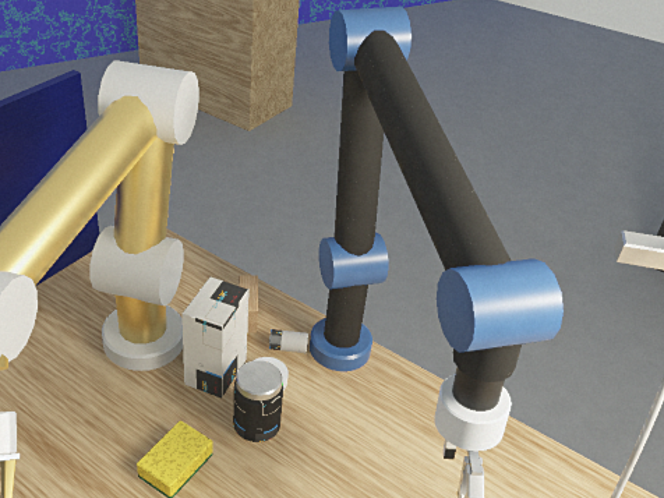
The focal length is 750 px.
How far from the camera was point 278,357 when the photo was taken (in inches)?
47.86

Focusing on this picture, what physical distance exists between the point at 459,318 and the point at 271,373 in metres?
0.424

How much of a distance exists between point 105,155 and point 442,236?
0.444m

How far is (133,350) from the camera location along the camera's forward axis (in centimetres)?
114.5

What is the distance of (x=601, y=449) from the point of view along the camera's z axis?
2.353 meters

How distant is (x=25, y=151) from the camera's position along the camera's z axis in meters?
1.357

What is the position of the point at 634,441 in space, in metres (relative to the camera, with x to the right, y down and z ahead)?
(0.894, 0.577, 2.393)

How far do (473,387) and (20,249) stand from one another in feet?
1.690

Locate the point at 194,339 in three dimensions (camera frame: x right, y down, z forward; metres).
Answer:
(-0.200, 0.132, 1.079)

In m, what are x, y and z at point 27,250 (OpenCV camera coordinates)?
(-0.351, 0.002, 0.832)

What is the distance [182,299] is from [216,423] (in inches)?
10.98

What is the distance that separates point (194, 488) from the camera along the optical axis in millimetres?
1008

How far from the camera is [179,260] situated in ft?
3.701

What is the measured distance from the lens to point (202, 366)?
3.632 ft

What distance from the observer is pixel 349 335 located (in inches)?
46.59

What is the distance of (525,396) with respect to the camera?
8.152ft
